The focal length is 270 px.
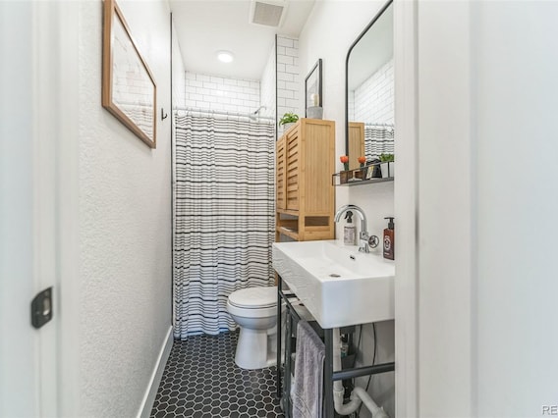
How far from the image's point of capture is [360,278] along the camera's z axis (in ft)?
2.86

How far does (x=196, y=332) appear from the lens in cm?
236

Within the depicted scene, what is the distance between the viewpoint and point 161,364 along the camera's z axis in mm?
1800

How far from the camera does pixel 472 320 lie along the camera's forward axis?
414mm

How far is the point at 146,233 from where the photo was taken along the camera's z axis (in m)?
1.48

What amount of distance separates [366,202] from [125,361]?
4.29ft

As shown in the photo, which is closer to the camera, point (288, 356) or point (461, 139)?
point (461, 139)

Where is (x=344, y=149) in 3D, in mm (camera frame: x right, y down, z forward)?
(404, -365, 1642)

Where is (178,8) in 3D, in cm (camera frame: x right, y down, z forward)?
(-80, -160, 220)

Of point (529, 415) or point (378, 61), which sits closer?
point (529, 415)

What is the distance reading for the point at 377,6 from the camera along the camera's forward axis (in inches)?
51.8

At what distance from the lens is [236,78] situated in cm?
329

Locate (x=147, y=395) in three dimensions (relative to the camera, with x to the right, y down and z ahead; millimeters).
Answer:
(-678, 974, 1441)

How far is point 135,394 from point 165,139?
5.24 ft

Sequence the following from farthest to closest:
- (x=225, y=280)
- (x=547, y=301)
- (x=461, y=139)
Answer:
1. (x=225, y=280)
2. (x=461, y=139)
3. (x=547, y=301)

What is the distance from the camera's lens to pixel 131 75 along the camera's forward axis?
1.16 meters

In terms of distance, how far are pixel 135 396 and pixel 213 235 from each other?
49.8 inches

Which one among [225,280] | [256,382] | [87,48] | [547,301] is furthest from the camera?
[225,280]

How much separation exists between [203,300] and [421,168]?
2231 mm

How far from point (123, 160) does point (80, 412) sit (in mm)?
809

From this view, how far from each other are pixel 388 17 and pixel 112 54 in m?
1.15

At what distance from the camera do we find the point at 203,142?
230 cm

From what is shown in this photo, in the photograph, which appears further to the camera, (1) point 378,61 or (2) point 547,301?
(1) point 378,61
